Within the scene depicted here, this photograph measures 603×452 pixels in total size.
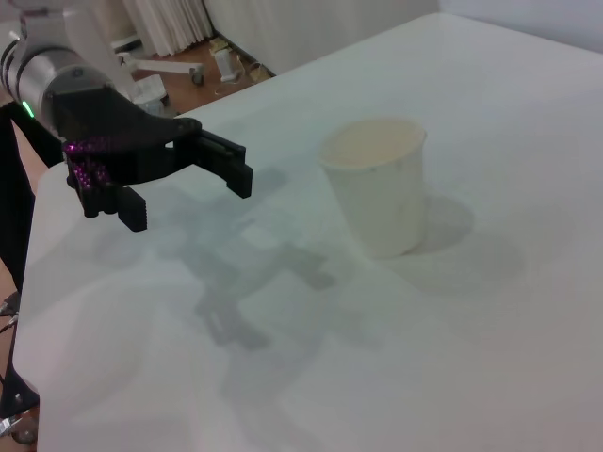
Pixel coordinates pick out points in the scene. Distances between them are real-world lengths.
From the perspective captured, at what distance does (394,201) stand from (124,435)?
220mm

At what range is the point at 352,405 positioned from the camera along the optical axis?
1.040ft

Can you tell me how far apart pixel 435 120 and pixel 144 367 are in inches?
14.22

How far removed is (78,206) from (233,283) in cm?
27.6

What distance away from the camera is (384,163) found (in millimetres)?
354

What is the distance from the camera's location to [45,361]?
421 millimetres

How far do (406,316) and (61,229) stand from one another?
1.292 ft

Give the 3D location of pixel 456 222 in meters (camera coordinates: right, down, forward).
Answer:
(0.111, -0.004, 0.427)

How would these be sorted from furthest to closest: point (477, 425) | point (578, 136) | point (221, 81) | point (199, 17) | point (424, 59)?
point (199, 17), point (221, 81), point (424, 59), point (578, 136), point (477, 425)

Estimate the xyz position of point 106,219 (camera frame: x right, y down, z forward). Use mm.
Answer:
(-204, -8, 583)

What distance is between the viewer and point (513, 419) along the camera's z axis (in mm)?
286

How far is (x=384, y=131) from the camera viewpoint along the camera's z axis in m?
0.40

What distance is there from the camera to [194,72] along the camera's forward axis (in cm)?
380.9

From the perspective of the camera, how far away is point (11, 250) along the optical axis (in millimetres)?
1430

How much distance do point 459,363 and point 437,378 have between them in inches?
0.62

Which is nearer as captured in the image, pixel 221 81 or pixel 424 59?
pixel 424 59

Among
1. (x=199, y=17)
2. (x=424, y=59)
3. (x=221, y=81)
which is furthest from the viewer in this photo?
(x=199, y=17)

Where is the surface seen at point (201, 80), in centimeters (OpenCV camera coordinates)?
(-70.9, -98.0, 380.5)

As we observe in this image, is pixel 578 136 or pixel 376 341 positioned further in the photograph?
pixel 578 136

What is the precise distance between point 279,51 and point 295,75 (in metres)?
1.92

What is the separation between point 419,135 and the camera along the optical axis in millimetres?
372

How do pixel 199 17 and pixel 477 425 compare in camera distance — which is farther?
pixel 199 17

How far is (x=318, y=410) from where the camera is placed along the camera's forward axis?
0.32 m
